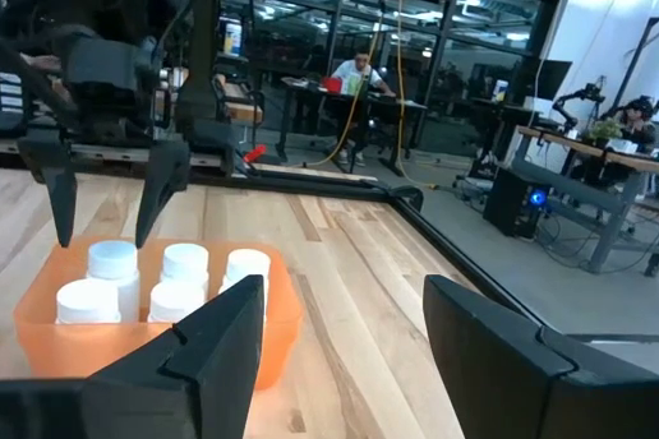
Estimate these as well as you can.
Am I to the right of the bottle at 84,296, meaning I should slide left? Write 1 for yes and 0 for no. 1
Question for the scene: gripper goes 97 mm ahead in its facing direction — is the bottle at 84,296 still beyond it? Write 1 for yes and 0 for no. 1
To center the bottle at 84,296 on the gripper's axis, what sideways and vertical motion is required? left: 159 mm and down: 80 mm
